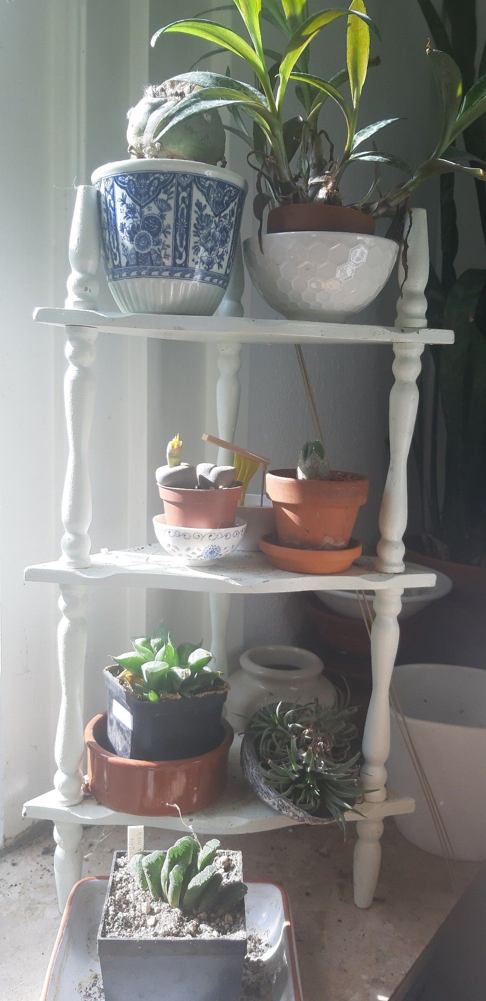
Question: What's the camera's distance to the blue and white ceramic pot at (169, 233)?
a. 134.8cm
b. 80.1cm
Answer: b

Question: Is the terracotta pot at (154, 777) set back farther from the camera than the white ceramic jar at (275, 680)?
a. No
b. Yes
Answer: a

Question: Determine the distance from the terracotta pot at (154, 777) to the point at (484, 761).
a. 63.4cm
b. 32.5cm
Answer: b

Question: Give me the range from the camera to the black plastic pot at (163, 722).
a. 87.0cm
b. 53.0cm
Answer: a

Question: Please tell me the depth of the white honeycomb bowl at (319, 272) as seen from the camera.
a. 82.0cm
b. 50.9cm
Answer: a

